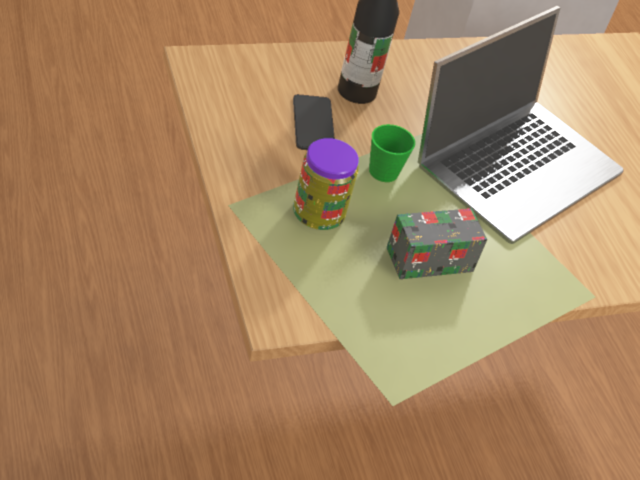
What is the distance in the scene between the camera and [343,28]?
10.401ft

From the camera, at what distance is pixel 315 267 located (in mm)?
1599

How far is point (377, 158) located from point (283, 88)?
27.3 cm

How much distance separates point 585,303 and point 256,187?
57.0cm

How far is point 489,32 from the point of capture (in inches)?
106.54

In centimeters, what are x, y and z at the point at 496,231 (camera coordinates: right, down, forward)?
(29.8, -1.4, 172.0)

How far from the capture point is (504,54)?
5.888ft

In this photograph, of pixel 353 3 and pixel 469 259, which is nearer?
pixel 469 259

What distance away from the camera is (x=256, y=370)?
7.336 feet

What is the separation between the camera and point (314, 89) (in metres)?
1.902

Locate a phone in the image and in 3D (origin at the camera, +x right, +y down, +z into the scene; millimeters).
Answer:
(312, 119), at (-13, -216, 1830)

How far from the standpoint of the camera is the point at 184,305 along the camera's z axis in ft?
7.622

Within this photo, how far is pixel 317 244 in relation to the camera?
5.360 feet

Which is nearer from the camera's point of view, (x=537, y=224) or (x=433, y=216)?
(x=433, y=216)

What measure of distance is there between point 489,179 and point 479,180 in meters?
0.020

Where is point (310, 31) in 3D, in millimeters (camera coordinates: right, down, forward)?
(-29, -639, 3129)

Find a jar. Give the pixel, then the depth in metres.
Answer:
[326, 184], 1.575 metres

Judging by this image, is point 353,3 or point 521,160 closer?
point 521,160

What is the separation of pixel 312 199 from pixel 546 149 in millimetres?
520
